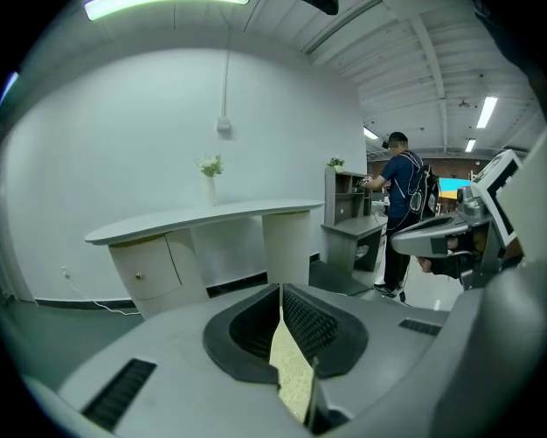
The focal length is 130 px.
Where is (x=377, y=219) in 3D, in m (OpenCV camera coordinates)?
(1.368, -0.002, 1.472)

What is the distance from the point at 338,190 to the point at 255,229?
3.315 feet

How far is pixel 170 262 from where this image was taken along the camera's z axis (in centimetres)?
42.4

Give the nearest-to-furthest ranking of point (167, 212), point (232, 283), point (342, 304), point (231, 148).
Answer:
point (342, 304) → point (167, 212) → point (231, 148) → point (232, 283)

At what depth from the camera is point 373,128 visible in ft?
8.416

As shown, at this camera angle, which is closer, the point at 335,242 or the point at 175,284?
the point at 175,284

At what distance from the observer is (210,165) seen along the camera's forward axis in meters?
0.664

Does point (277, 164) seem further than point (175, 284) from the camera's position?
Yes

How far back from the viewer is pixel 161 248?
392mm

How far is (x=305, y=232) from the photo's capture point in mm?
672

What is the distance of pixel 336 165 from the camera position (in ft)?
3.899

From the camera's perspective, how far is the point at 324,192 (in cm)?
131.6

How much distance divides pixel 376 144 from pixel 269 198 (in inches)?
195.80

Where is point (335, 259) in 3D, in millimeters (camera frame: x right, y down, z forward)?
(689, 446, 1337)

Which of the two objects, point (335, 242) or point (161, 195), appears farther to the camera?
point (335, 242)

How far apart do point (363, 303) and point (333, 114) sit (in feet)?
5.845

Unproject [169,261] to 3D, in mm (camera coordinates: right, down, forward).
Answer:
(-400, 163, 418)

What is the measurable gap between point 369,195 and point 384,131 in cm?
286.2

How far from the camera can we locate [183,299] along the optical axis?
0.461 m

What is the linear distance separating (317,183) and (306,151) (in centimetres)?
32.5

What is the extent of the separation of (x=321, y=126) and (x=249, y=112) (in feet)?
2.494

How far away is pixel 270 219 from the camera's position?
0.660 metres

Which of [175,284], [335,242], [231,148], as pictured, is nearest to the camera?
[175,284]
